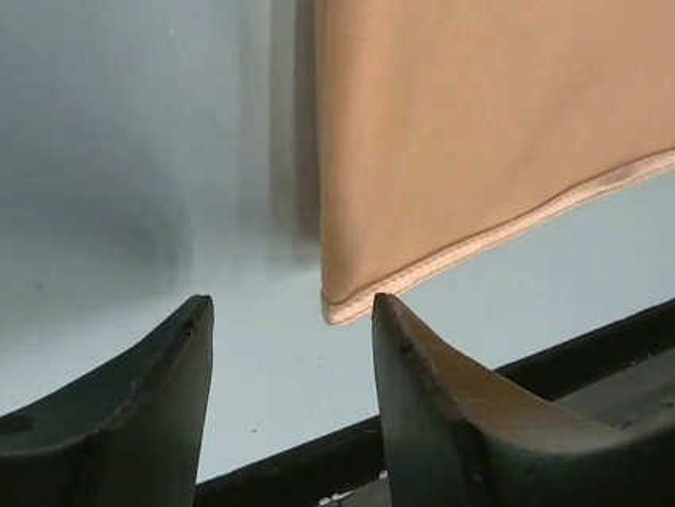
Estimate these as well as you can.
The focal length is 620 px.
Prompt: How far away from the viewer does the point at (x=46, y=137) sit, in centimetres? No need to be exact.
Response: 12

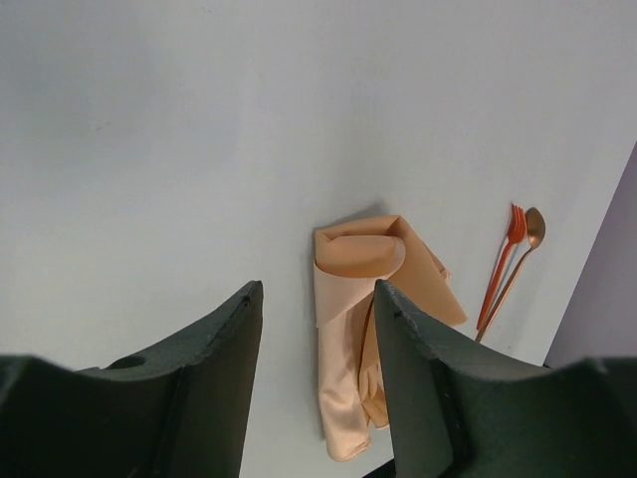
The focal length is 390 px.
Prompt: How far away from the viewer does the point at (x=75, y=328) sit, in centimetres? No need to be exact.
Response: 21

